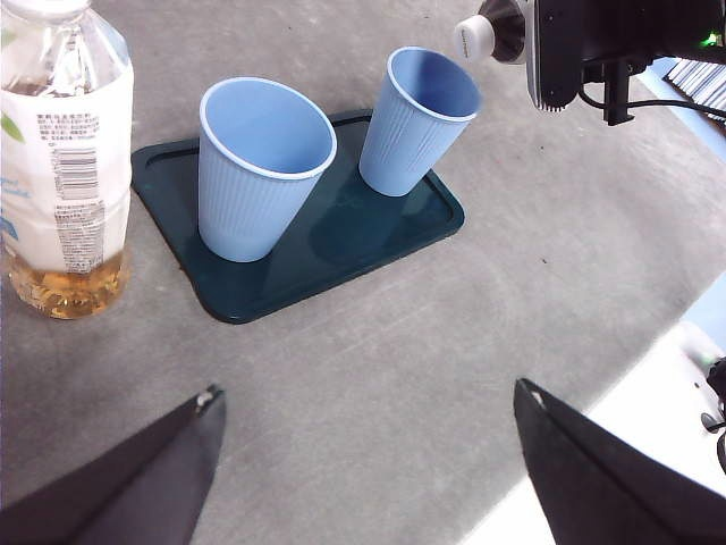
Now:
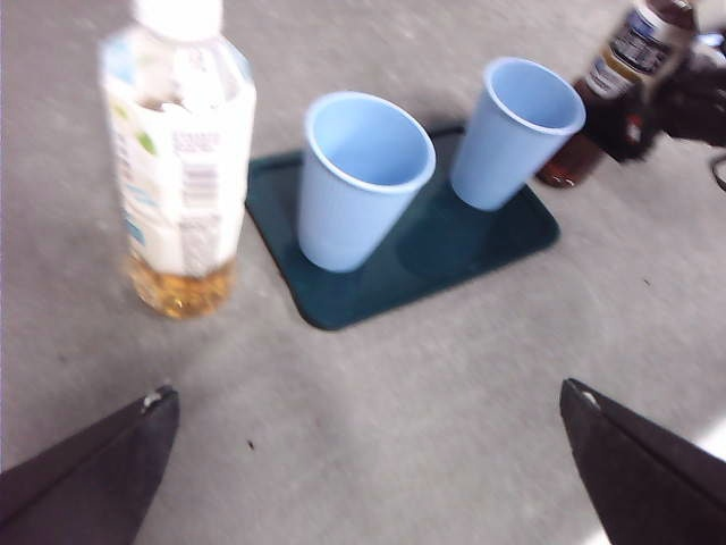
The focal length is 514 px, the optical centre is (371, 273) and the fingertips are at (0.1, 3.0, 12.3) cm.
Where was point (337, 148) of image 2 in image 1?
[234, 134]
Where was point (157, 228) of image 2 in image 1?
[30, 221]
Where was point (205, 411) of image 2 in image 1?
[100, 415]
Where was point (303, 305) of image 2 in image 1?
[205, 298]
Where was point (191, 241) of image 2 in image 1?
[70, 234]
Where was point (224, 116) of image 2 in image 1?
[101, 99]
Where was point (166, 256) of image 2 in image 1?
[43, 250]
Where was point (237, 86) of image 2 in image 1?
[115, 67]
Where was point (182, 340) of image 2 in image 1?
[70, 341]
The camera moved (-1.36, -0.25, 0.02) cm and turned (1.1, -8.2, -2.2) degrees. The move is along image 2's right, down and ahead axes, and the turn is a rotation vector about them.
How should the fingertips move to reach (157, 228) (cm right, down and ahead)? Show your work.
Match in image 1: (30, 221)
Lens distortion: small
Corrected for the turn = (30, 221) rotated by (-1.1, 8.2, 2.2) degrees = (130, 224)
Disparity in x = 130 - 157 = -27 px
Pixels from centre = 130 - 371 = -241 px
Depth = (focal length * move right - pixels from centre * move ahead) / disparity = (514 * (-1.36) - (-241) * 0.02) / (-27) = (-699.04 - (-4.82)) / (-27) = -694.22 / (-27) = 25.7 cm
Right of the camera = (x - centre x) * depth / focal length = (157 - 371) * 25.7 / 514 = -10.7 cm
Down from the camera = (y - centre y) * depth / focal length = (228 - 273) * 25.7 / 514 = -2.2 cm
From the fingertips = (right, down, depth) - fingertips = (-10.7, -2.2, 25.7) - (0.1, 3.0, 12.3) = (-10.8, -5.2, 13.4) cm
If I closed now, would that point be between the fingertips? no
